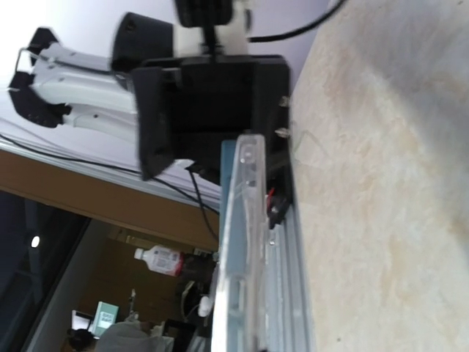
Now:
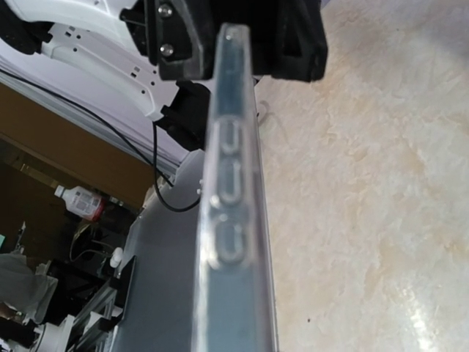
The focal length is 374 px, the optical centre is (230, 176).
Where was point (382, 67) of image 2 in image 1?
[373, 50]
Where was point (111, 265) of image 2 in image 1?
[200, 314]
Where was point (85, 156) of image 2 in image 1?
[168, 216]
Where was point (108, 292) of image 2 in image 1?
[198, 343]
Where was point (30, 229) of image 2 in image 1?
[143, 295]
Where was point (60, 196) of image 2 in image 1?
[140, 258]
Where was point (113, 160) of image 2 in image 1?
[196, 214]
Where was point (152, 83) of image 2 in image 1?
hidden
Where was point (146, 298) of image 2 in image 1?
hidden
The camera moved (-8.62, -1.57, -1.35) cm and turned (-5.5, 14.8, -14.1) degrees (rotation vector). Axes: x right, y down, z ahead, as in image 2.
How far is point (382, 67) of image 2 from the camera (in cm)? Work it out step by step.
Same point in image 1: (373, 50)
Lens distortion: too large to triangulate
Estimated depth ~ 39.4 cm
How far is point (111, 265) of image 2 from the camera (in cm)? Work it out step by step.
Same point in image 1: (200, 314)
Lens distortion: too large to triangulate
Estimated depth ~ 93.4 cm
